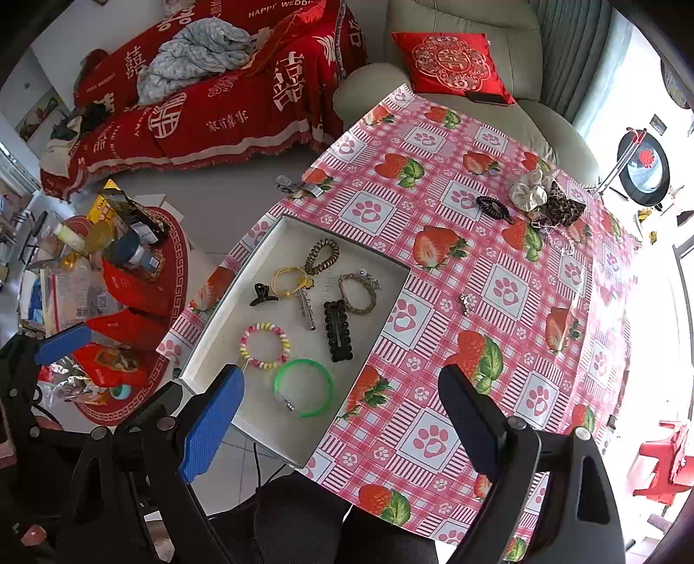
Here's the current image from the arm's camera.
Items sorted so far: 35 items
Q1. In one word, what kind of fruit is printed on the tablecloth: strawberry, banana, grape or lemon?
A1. Strawberry

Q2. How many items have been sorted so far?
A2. So far, 35 items have been sorted.

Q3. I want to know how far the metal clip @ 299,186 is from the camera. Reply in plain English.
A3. Approximately 44.9 centimeters.

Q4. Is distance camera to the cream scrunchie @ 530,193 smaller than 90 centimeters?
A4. yep

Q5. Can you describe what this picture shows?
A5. Black robotic arms or grippers reach toward a table with a strawberry and paw-print cloth, where a white tray holds bracelets and hair accessories, with a red-covered sofa and a pale armchair behind.

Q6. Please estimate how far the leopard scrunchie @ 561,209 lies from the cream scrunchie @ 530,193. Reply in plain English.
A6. It's about 8.3 centimeters.

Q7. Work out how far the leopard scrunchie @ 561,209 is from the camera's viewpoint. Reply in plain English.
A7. Depth: 36.1 centimeters.

